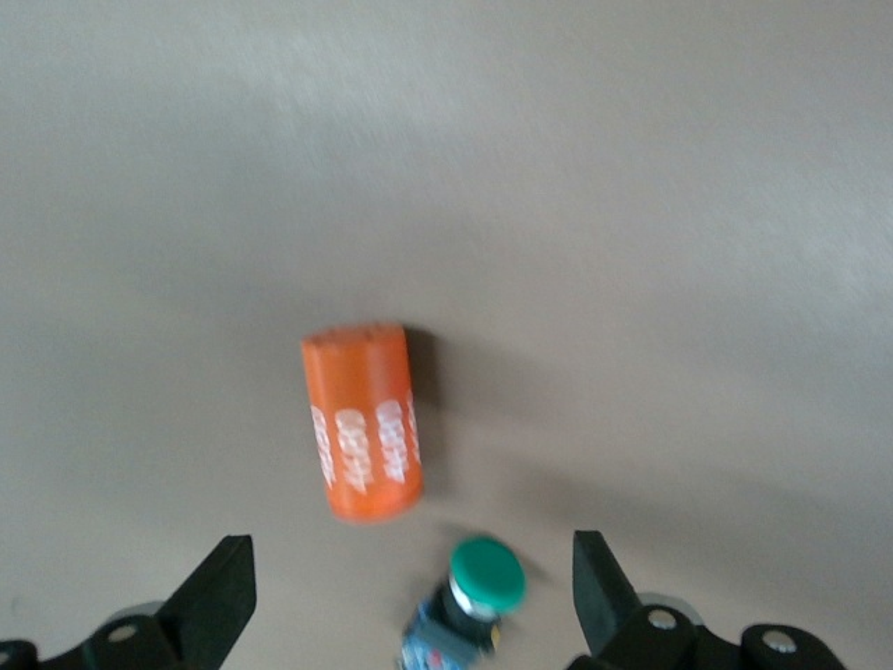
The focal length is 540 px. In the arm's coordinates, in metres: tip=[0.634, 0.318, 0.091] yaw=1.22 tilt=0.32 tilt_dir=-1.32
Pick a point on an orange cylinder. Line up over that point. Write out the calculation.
Orange cylinder: at (355, 363)
Spot straight below the gripper: (484, 418)
Gap right in the picture ≈ -0.044 m
Gap up in the picture ≈ 0.037 m
Picture right, in the arm's axes = (cos(yaw), sin(yaw)) = (cos(1.22), sin(1.22)) = (0.344, 0.939)
Picture up, in the arm's axes = (-sin(yaw), cos(yaw)) = (-0.939, 0.344)
Move = gap right × picture right + gap up × picture up = -0.044 × (0.344, 0.939) + 0.037 × (-0.939, 0.344) = (-0.050, -0.029) m
Goal = tip + move = (0.634, 0.318) + (-0.050, -0.029) = (0.584, 0.289) m
Length of the move = √((-0.050)² + (-0.029)²) = 0.058 m
Lined up already (within 0.02 m)? 0.058 ≥ 0.02, so no
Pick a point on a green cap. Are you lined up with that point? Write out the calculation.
Green cap: at (489, 572)
Spot straight below the gripper: (484, 418)
Gap right in the picture ≈ 0.006 m
Gap up in the picture ≈ -0.069 m
Picture right, in the arm's axes = (cos(yaw), sin(yaw)) = (cos(1.22), sin(1.22)) = (0.344, 0.939)
Picture up, in the arm's axes = (-sin(yaw), cos(yaw)) = (-0.939, 0.344)
Move = gap right × picture right + gap up × picture up = 0.006 × (0.344, 0.939) + (-0.069) × (-0.939, 0.344) = (0.067, -0.018) m
Goal = tip + move = (0.634, 0.318) + (0.067, -0.018) = (0.701, 0.300) m
Length of the move = √(0.067² + (-0.018)²) = 0.069 m
Lined up (within 0.02 m)? 0.069 ≥ 0.02, so no
